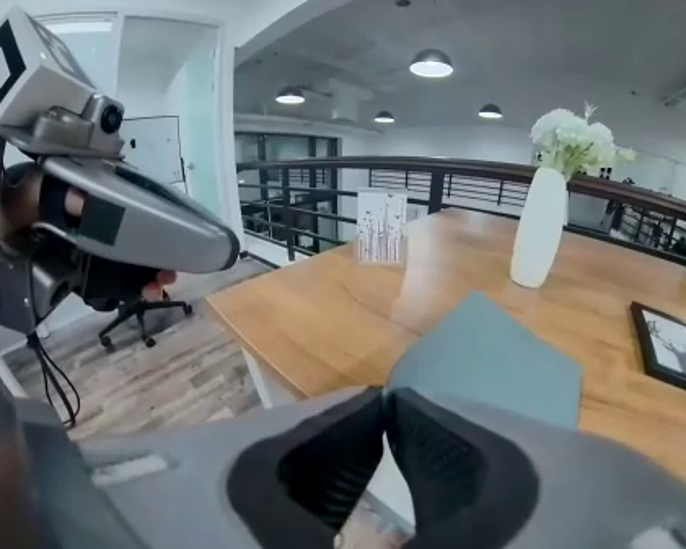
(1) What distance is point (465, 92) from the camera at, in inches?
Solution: 168.6 in.
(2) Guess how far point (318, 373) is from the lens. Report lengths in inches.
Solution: 9.4 in.
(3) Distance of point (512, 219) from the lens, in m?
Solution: 0.842 m.
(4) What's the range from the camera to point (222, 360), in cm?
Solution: 128.1 cm.
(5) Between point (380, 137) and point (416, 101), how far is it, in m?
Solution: 1.467 m.
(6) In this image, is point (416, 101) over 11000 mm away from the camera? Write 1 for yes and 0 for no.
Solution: 0
